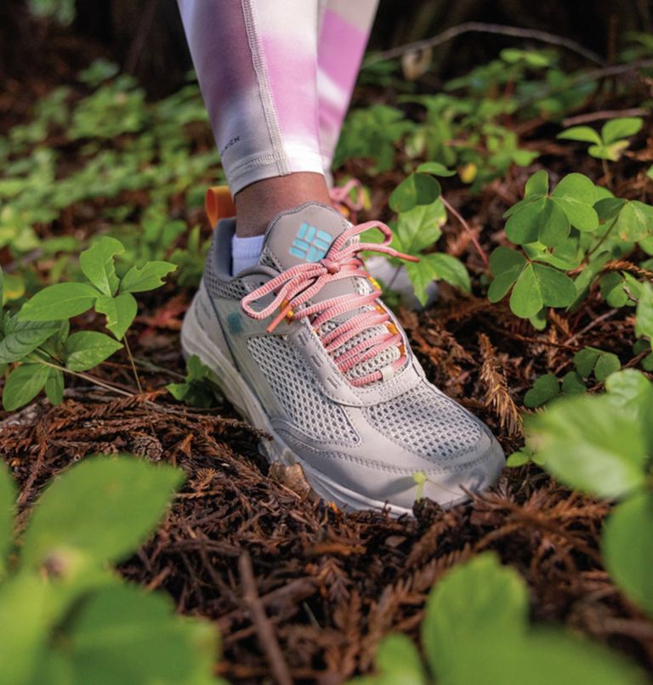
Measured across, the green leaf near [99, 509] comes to 46 millimetres.
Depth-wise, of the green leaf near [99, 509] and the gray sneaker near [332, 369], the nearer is the green leaf.
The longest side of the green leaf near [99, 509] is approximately 77 millimetres.
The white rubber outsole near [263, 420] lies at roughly 594 millimetres from the camera.
